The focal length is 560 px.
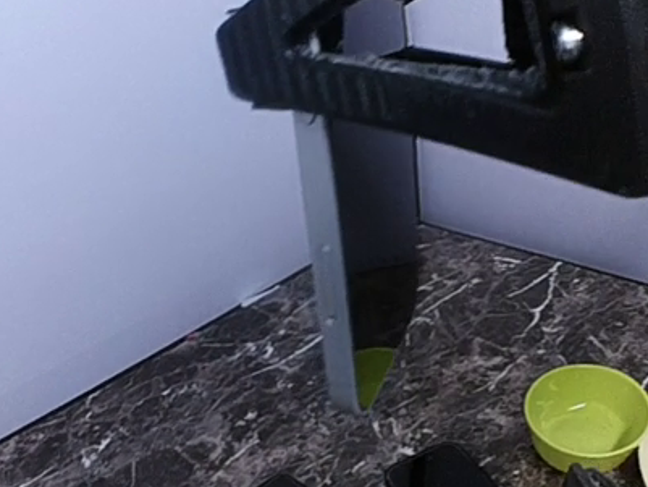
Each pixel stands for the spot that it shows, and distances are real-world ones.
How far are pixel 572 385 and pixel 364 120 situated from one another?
45.6 centimetres

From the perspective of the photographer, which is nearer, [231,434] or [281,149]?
[231,434]

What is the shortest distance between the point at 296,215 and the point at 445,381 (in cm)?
35.4

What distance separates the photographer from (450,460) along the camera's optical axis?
0.446 m

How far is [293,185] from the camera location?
0.792m

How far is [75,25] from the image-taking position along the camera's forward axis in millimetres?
516

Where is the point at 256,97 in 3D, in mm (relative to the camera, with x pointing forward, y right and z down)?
(103, -13, -28)

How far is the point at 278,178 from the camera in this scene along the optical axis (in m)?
0.767

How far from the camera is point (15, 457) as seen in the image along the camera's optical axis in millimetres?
502

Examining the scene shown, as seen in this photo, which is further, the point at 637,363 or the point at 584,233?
the point at 584,233

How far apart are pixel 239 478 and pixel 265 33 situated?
456 millimetres

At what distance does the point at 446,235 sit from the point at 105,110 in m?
0.530

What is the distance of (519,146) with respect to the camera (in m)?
0.082

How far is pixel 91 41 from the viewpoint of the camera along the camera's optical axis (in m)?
0.533

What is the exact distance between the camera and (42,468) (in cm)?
48.7

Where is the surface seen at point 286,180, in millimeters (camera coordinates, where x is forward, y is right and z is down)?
(780, -53, -89)

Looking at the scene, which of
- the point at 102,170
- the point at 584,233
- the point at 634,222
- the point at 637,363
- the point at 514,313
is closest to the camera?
the point at 637,363

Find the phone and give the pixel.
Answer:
[349, 233]
